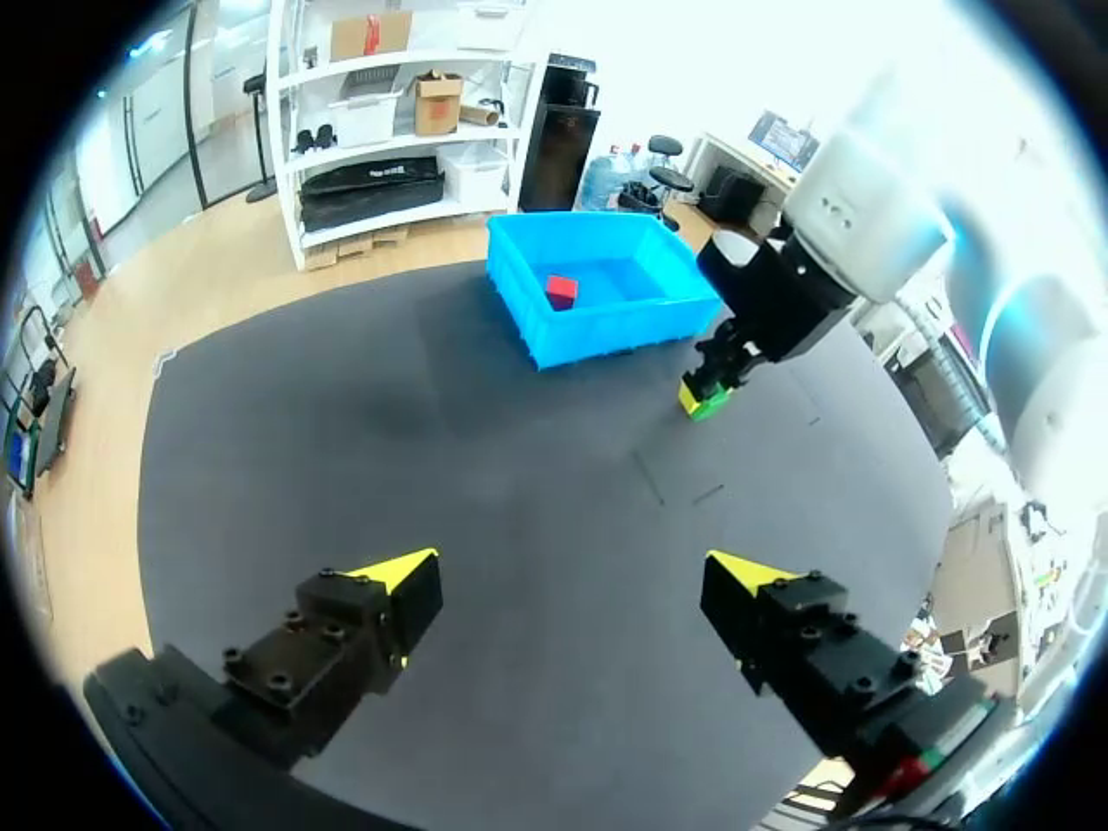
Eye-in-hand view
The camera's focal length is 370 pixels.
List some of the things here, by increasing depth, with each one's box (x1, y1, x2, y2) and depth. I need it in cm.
red cube: [545, 275, 578, 310], 34.2 cm
blue plastic bin: [486, 213, 720, 369], 43.1 cm
white metal shelf: [286, 123, 521, 173], 111.7 cm
black bag: [301, 158, 445, 232], 123.1 cm
cardboard box: [305, 242, 339, 270], 128.1 cm
white plastic box: [436, 142, 509, 204], 136.1 cm
white metal shelf: [301, 196, 509, 249], 145.9 cm
water bottle: [582, 145, 630, 211], 175.2 cm
black stool: [649, 166, 694, 232], 178.9 cm
water bottle: [627, 142, 651, 184], 183.3 cm

